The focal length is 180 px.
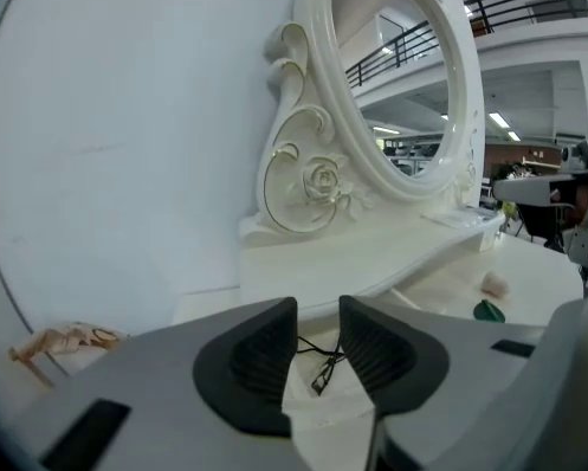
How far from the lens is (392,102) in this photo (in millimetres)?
3170

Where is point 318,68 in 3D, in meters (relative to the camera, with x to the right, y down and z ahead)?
(0.029, -0.226, 0.177)

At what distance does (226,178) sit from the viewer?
0.230 metres

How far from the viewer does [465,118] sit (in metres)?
0.295

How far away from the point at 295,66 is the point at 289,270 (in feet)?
0.865

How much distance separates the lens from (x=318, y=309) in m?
0.162

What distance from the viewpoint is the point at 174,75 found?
15.7 cm

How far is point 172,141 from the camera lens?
0.194m

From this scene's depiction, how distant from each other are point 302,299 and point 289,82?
0.264 m

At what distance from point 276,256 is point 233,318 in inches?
6.45

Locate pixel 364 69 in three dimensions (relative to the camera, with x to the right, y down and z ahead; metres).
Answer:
(1.883, -4.546, 3.377)

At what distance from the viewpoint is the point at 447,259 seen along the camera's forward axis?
13.64 inches

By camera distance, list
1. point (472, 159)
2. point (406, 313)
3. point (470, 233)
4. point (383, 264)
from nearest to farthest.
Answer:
1. point (406, 313)
2. point (383, 264)
3. point (470, 233)
4. point (472, 159)

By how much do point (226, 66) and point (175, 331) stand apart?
11.14 inches

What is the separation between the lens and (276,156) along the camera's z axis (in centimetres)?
21.7

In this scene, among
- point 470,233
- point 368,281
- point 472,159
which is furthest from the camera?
point 472,159

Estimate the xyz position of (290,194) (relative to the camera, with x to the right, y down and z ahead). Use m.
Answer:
(-0.005, -0.056, 0.240)

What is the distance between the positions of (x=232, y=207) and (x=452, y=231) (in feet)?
1.335

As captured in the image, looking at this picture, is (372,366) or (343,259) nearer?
(372,366)

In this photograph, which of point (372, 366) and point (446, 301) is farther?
point (446, 301)

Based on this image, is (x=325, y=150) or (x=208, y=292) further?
(x=208, y=292)

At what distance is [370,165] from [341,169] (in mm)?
53

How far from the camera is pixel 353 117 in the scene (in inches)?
8.51
